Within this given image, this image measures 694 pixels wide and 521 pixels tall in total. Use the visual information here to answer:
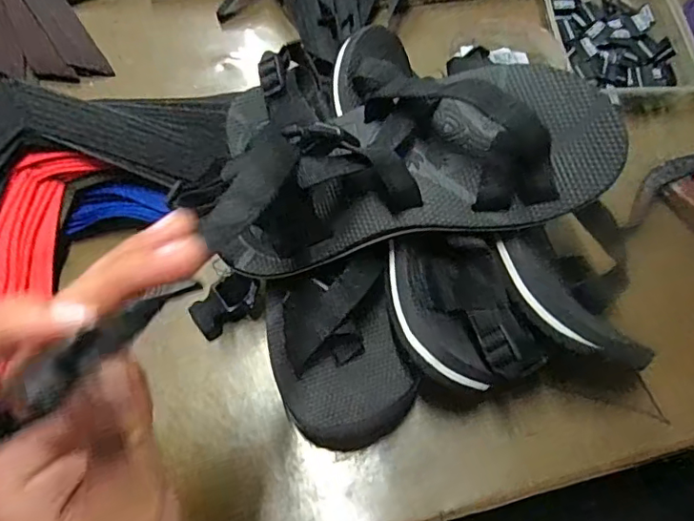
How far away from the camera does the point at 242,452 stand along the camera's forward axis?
0.35m

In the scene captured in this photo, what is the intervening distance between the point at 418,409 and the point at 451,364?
72 millimetres

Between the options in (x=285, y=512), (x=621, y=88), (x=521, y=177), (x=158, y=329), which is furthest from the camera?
(x=621, y=88)

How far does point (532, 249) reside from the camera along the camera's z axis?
314 mm

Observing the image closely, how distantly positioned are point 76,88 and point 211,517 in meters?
0.36

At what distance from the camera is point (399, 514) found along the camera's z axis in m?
0.34

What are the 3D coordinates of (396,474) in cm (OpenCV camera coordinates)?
(3.2, 13.4, 34.3)

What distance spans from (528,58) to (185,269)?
0.42 meters

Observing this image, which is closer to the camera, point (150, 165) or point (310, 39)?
point (150, 165)

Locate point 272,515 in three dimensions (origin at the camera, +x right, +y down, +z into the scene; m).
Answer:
(-0.044, 0.152, 0.334)

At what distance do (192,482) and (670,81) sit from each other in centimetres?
49.1

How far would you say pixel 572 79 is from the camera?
28.3cm

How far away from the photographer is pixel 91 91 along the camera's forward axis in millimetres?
463

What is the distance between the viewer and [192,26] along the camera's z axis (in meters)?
0.50

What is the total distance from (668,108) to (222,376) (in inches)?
16.64

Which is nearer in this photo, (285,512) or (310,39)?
(285,512)

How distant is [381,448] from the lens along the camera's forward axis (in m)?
0.35

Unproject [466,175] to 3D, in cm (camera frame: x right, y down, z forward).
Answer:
(6.9, -4.9, 30.1)

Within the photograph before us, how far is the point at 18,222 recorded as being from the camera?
14.76 inches

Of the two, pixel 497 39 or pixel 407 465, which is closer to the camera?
pixel 407 465

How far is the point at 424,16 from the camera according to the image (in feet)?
1.67

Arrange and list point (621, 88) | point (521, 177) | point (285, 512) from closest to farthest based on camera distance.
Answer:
point (521, 177), point (285, 512), point (621, 88)

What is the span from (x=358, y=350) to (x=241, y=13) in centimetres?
35.4
